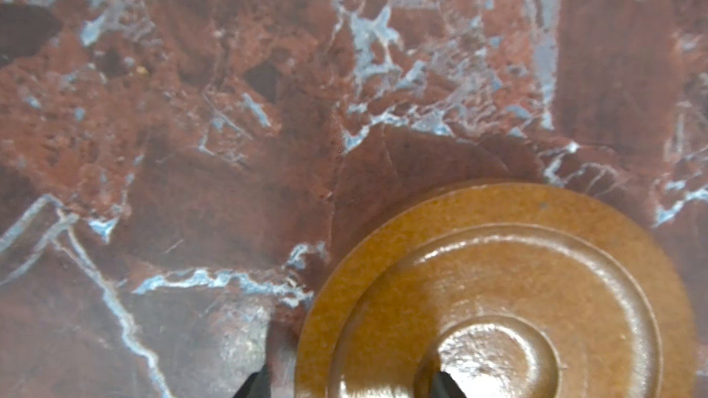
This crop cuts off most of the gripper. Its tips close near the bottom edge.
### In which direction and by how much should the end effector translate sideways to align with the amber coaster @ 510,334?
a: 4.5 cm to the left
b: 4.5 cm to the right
b

